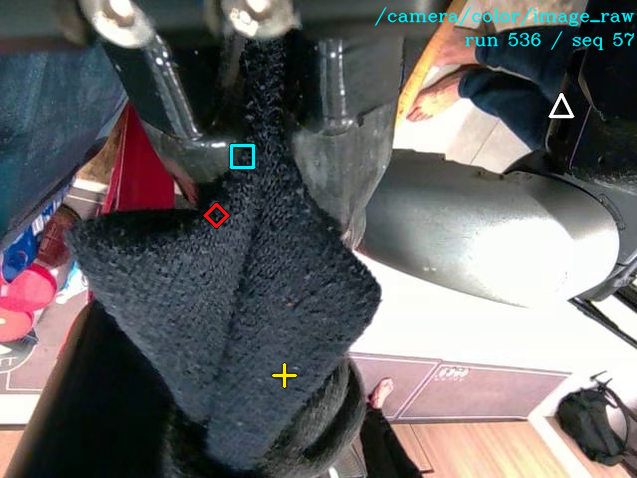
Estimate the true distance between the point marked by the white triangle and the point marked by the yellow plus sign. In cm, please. 24.7
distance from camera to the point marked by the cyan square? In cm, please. 6.1
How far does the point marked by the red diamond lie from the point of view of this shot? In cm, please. 6.0
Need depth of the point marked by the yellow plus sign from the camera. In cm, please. 6.8
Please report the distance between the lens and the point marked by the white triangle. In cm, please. 23.5
